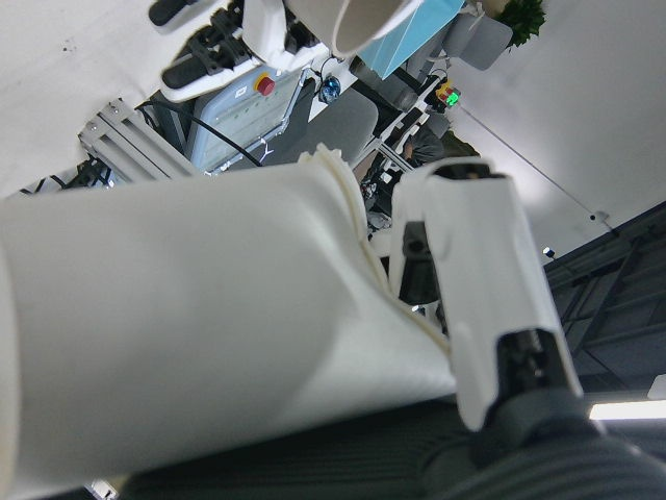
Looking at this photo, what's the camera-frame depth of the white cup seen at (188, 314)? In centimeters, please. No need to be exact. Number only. 11
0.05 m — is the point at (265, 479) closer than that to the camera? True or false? false
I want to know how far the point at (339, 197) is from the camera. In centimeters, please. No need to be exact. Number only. 15
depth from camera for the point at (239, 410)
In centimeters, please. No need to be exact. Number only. 12
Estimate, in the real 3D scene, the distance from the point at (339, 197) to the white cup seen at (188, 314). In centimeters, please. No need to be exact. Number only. 6
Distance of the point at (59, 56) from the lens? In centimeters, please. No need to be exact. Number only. 54
